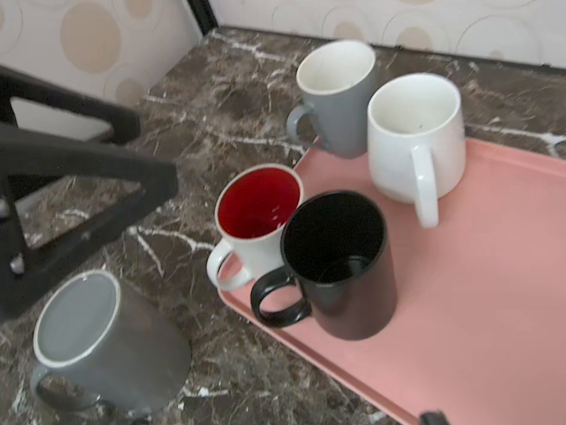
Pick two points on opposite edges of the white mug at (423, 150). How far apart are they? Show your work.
Physical size ≈ 8.6 cm
Edge pixels: (368, 152), (465, 149)
Apparent size = √((465 - 368)² + (152 - 149)²) = 97 px
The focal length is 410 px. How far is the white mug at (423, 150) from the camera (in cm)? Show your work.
Distance = focal length × physical size / apparent size = 410 × 8.6 / 97 = 36.4 cm
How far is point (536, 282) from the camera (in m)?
0.33
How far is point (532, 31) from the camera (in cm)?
48.7
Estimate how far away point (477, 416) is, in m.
0.29
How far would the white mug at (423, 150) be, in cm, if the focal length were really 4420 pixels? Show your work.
Distance = focal length × physical size / apparent size = 4420 × 8.6 / 97 = 391.9 cm
